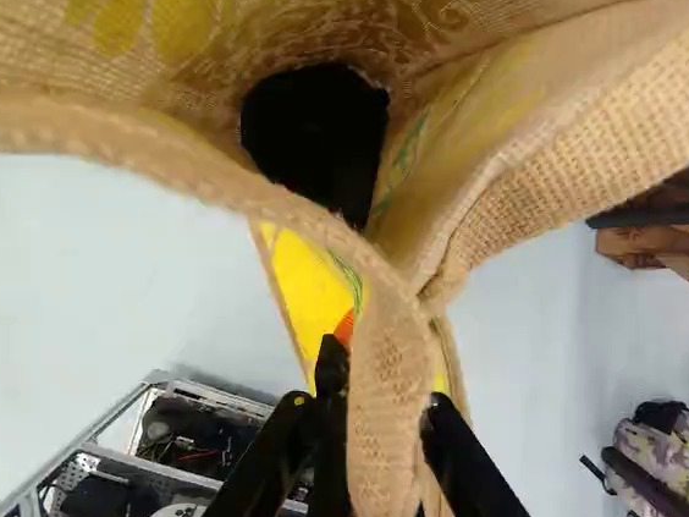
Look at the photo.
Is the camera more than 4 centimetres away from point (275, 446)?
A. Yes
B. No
A. Yes
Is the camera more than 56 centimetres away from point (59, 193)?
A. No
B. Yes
B. Yes
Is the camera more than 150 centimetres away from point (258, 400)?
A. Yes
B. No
B. No
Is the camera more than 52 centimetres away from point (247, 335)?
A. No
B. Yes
B. Yes
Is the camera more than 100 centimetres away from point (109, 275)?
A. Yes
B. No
B. No
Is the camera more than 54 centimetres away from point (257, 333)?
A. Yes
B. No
A. Yes
